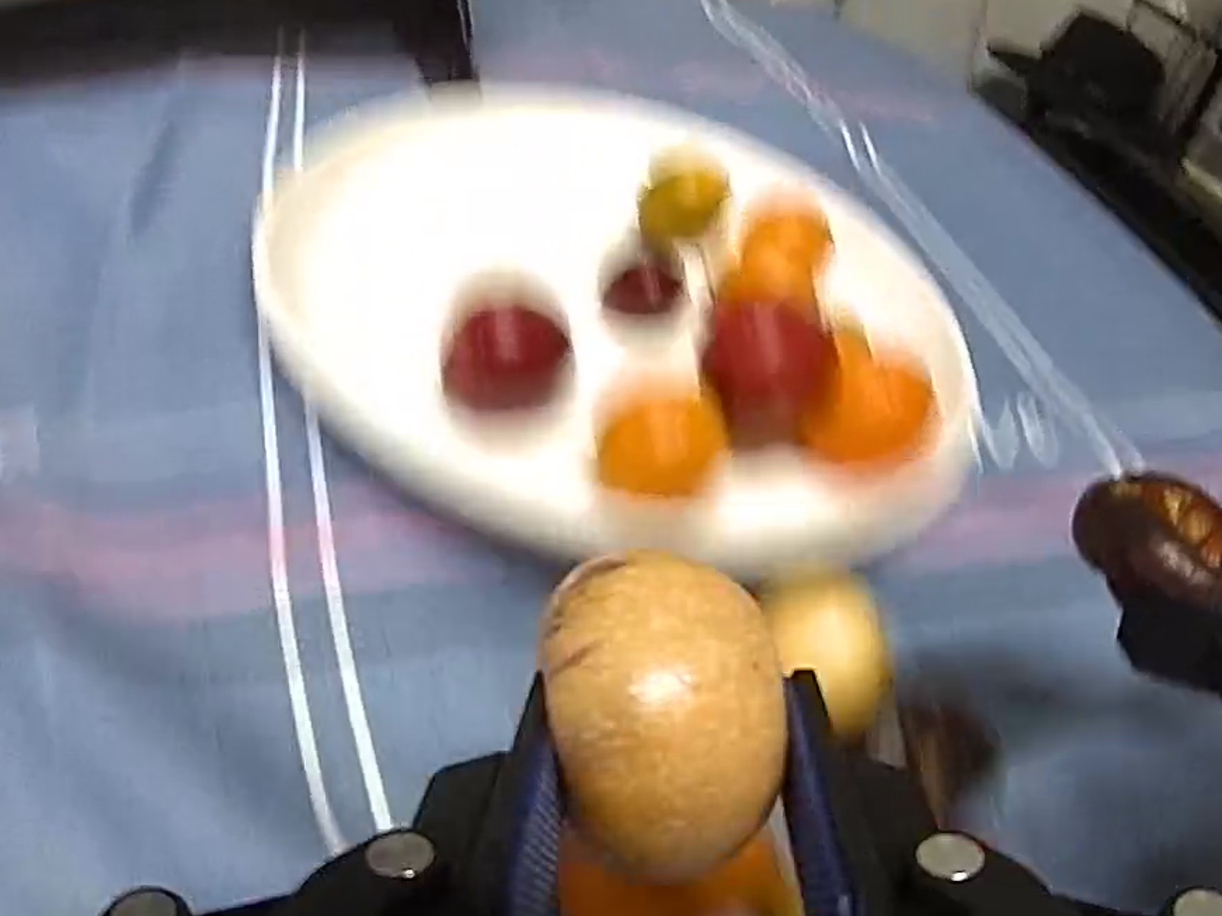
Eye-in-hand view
Operator: Camera-to-tan round fruit at (667, 707) range?
A. 157 mm
B. 104 mm
Robot: B
Operator: Camera-to-orange at (658, 441) range?
A. 325 mm
B. 224 mm
Robot: B
Operator: Camera-to-white plate range?
A. 162 mm
B. 314 mm
Robot: B
Operator: Camera-to-dark fruit at (511, 352) range?
A. 231 mm
B. 109 mm
Robot: A
